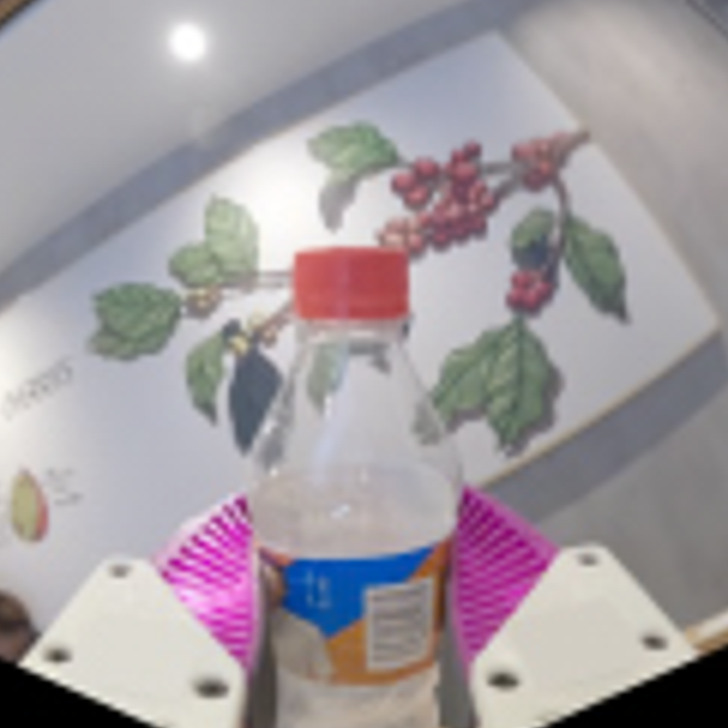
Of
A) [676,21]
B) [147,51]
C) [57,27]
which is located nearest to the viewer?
[57,27]

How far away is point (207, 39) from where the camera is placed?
1378 millimetres

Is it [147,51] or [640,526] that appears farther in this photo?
[147,51]

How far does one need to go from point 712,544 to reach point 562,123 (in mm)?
1326

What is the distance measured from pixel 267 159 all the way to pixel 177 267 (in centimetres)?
45.6

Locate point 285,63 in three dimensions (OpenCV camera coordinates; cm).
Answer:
(-27.2, -103.5, 160.2)

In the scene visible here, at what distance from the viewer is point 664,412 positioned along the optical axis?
1.243m

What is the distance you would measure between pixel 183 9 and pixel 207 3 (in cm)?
7.7

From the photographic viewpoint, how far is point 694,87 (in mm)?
1365

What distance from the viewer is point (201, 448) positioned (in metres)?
1.443

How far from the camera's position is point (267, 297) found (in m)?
1.487

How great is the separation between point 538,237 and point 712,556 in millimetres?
1053

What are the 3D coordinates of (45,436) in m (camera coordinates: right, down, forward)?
(-1.083, 0.289, 1.562)

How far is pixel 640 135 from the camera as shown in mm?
1382

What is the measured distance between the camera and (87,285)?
164.0cm

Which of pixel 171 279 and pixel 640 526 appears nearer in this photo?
pixel 640 526

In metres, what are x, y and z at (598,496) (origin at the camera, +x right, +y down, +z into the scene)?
(0.604, 0.363, 1.246)

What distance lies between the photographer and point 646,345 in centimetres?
125.1

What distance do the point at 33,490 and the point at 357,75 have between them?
6.087 ft

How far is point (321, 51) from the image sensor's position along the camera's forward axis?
1615 mm

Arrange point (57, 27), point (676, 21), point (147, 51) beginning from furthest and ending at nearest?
1. point (676, 21)
2. point (147, 51)
3. point (57, 27)

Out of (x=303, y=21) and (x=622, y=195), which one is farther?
(x=303, y=21)

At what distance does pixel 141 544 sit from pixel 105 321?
72.9 cm
